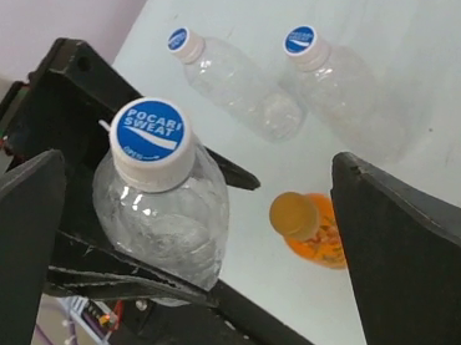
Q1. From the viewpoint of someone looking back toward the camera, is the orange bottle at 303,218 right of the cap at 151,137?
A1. No.

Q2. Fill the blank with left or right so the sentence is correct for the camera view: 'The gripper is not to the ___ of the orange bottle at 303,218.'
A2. Right.

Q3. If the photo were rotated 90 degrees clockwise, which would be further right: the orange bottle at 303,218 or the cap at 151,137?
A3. The cap.

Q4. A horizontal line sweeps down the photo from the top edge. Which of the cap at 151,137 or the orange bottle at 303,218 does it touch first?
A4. The cap.

